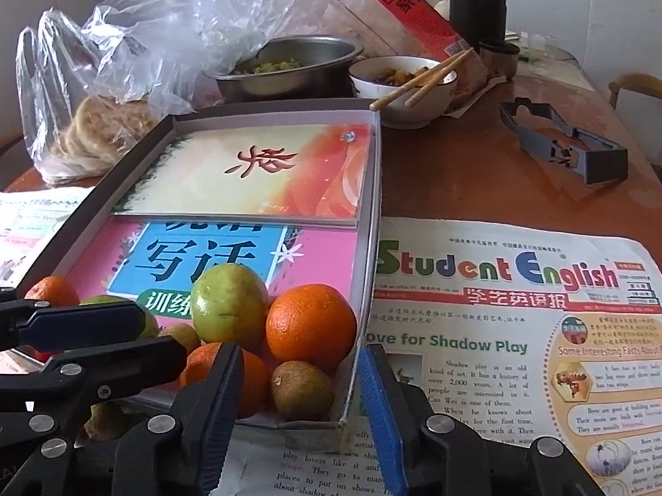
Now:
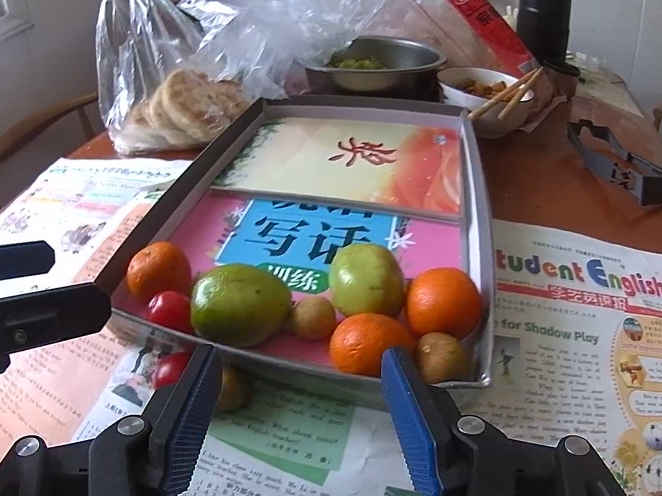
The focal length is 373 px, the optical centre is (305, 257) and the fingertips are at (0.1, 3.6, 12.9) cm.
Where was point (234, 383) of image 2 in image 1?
[105, 417]
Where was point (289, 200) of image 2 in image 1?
[181, 220]
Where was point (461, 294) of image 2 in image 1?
[321, 315]
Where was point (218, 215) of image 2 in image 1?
[116, 242]
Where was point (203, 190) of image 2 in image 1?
[105, 217]
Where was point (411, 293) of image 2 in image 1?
[269, 316]
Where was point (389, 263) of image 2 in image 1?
[245, 285]
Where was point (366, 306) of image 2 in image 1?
[218, 334]
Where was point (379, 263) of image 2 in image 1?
[232, 286]
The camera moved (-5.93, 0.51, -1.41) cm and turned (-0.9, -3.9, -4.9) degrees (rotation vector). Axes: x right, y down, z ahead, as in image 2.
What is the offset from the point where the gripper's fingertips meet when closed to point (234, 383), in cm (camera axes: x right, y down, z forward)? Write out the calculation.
Match in image 1: (105, 417)
Lens distortion: too large to triangulate
Estimated depth ≈ 17.3 cm
Right of the camera ≈ -3.5 cm
Down from the camera ≈ 6.2 cm
From the fingertips = (right, down, depth) - fingertips = (-3.5, 6.2, 17.3) - (0.1, 3.6, 12.9) = (-3.6, 2.6, 4.4) cm
If I closed now, would that point be between the fingertips? no
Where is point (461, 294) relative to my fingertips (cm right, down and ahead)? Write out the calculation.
Match in image 1: (321, 315)
Lens distortion: too large to triangulate
Estimated depth ≈ 16.3 cm
Right of the camera ≈ 7.3 cm
Down from the camera ≈ 1.7 cm
From the fingertips = (right, down, depth) - fingertips = (7.3, 1.7, 16.3) - (0.1, 3.6, 12.9) = (7.2, -1.9, 3.4) cm
If I closed now, would that point be between the fingertips? no
